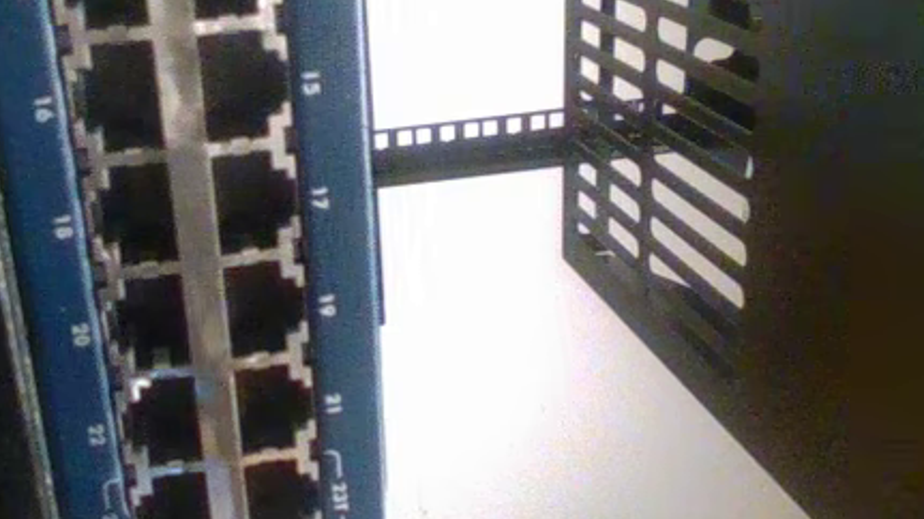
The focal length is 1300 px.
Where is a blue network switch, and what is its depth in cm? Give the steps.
Position in the image: (125, 101)
Edges: (26, 310), (376, 262)
Apparent size = sqrt((376 - 26)^2 + (310 - 262)^2) = 353 px
True size ≈ 4.3 cm
Depth = focal length * true size / apparent size = 1300 * 4.3 / 353 = 15.8 cm
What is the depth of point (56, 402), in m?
0.162
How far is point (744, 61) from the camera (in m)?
0.411
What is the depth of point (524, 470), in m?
4.238
